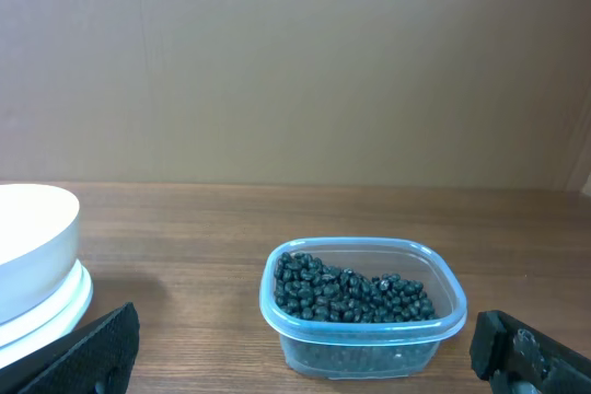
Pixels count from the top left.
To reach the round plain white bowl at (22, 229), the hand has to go left.
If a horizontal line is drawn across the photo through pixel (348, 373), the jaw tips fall above it.
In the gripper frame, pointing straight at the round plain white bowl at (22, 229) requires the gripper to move down.
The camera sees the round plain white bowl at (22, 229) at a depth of 355 millimetres.
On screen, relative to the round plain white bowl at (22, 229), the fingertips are lower.
